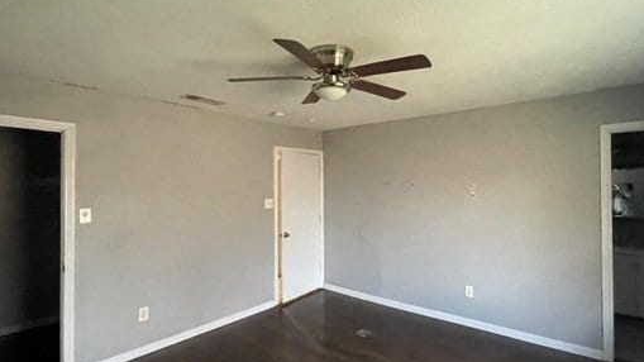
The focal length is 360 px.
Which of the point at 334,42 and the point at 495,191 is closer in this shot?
the point at 334,42

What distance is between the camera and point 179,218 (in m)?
3.59

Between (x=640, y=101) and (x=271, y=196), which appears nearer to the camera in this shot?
(x=640, y=101)

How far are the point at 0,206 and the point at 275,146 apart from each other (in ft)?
9.44

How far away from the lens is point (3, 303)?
3845 millimetres

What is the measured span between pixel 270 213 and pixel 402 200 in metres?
1.64

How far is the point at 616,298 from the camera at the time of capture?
12.5 ft

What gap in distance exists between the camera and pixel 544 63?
2292 millimetres

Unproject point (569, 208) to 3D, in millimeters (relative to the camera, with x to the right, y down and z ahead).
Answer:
(2231, 245, 3082)

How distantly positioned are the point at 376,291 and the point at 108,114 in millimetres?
3490

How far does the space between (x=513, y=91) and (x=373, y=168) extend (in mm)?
1953

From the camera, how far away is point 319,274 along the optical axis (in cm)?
511

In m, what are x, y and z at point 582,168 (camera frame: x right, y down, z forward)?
(2.29, -0.10, 3.00)

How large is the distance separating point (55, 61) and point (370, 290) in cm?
390

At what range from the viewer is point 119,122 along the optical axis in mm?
3178

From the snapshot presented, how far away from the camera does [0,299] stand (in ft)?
12.6

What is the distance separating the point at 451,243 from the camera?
12.7 ft

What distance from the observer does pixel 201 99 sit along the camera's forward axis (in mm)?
3324

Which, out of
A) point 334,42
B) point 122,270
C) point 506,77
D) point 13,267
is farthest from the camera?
point 13,267

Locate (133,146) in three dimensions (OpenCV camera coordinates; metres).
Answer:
(-1.65, -0.31, 3.26)

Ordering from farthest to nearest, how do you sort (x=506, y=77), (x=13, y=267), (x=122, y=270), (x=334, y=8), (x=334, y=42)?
(x=13, y=267) > (x=122, y=270) > (x=506, y=77) > (x=334, y=42) > (x=334, y=8)

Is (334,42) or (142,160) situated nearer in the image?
(334,42)

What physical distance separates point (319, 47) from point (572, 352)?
3363 millimetres
